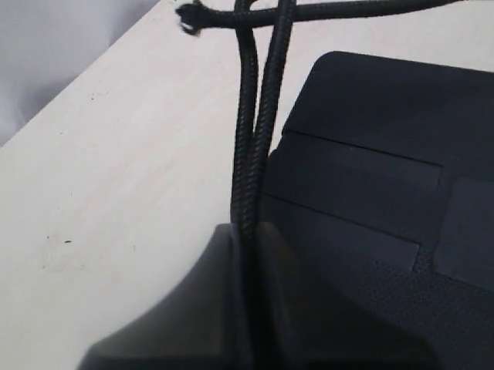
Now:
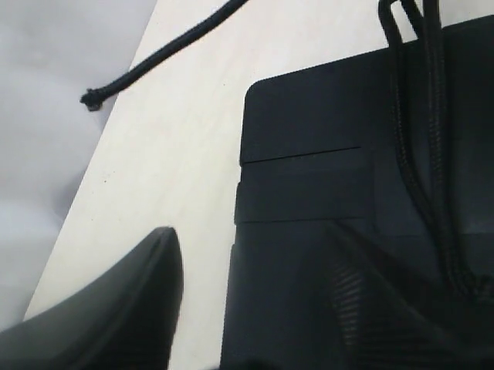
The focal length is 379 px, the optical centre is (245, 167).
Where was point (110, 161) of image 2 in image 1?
[106, 81]
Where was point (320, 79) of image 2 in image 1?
[409, 75]
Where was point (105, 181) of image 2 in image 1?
[92, 99]
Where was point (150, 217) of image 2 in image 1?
[131, 156]
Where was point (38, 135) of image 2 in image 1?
[41, 15]
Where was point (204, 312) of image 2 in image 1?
[159, 280]
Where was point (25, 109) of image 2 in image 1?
out of view
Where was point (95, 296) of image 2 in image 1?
on the gripper
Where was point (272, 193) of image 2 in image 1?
[314, 176]
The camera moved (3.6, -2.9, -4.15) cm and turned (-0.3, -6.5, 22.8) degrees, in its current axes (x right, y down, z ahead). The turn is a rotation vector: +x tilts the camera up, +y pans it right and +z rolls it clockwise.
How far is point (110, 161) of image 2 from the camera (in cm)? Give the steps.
In image 1: (106, 81)
Lens distortion: small
With the camera's turn undone = (106, 81) rotated by (0.3, 6.5, -22.8) degrees = (130, 132)
Shift in y = 132 - 161 = -29 px
Pixels from centre = 132 - 167 = -35 px
Depth = (focal length * move down - pixels from centre * move ahead) / shift = (379 * (-2.9) - (-35) * (-4.15)) / (-29) = (-1099.1 - 145.25) / (-29) = -1244.35 / (-29) = 42.9 cm
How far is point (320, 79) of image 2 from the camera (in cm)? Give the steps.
In image 1: (409, 75)
Lens distortion: small
With the camera's turn undone = (409, 75) rotated by (0.3, 6.5, -22.8) degrees = (409, 0)
Shift in x = 409 - 320 = 89 px
Pixels from centre = 409 - 245 = 164 px
Depth = (focal length * move right - pixels from centre * move ahead) / shift = (379 * 3.6 - 164 * (-4.15)) / 89 = (1364.4 - (-680.6)) / 89 = 2045 / 89 = 23.0 cm
